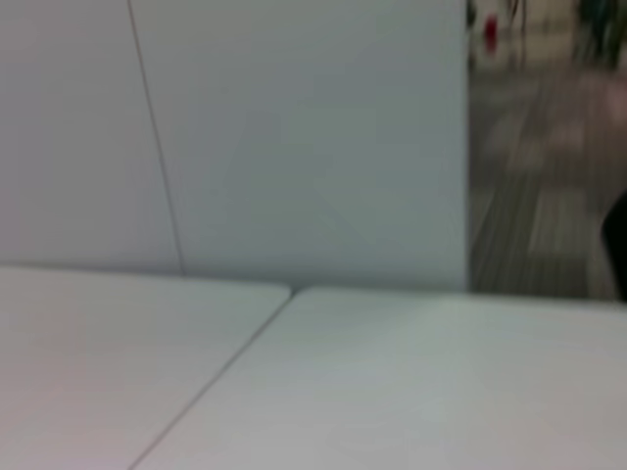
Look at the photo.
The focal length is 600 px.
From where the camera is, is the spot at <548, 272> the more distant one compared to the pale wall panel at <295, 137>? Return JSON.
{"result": true}
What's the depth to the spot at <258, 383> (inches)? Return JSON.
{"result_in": 22.3}
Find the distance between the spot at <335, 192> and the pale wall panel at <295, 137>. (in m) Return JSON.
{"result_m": 0.082}
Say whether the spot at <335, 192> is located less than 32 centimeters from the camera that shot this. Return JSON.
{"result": false}
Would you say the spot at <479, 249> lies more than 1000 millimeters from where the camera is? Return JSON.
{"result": true}
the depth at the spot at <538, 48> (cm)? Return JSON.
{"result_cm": 672.6}
